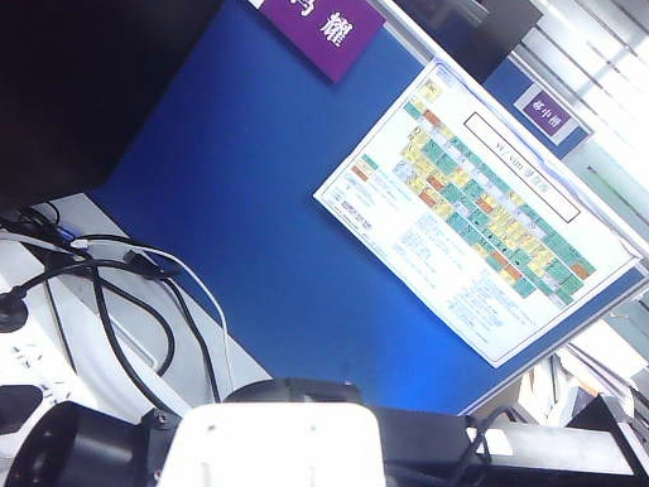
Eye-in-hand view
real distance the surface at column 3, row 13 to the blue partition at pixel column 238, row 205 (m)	0.46
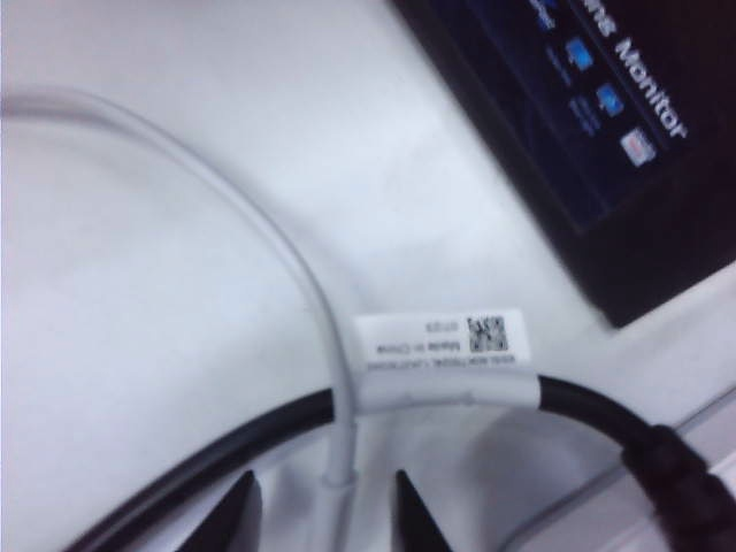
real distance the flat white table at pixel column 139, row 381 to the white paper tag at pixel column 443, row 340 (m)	0.07
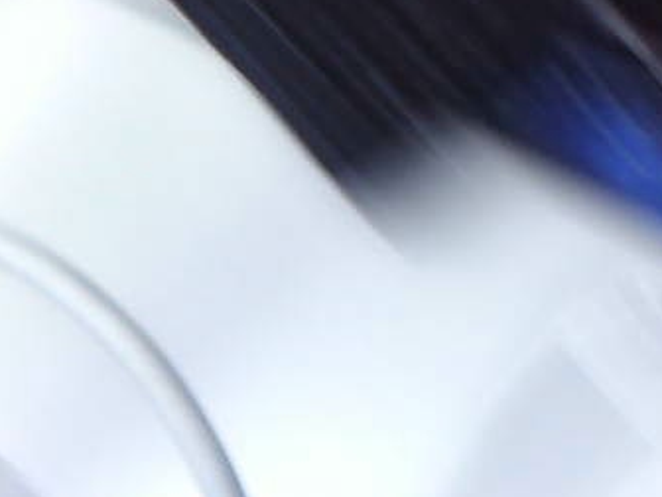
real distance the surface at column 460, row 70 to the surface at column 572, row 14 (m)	0.06
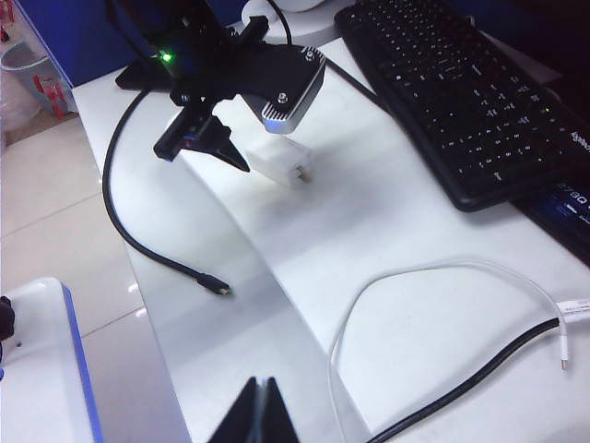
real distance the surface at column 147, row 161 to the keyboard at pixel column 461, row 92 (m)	0.44
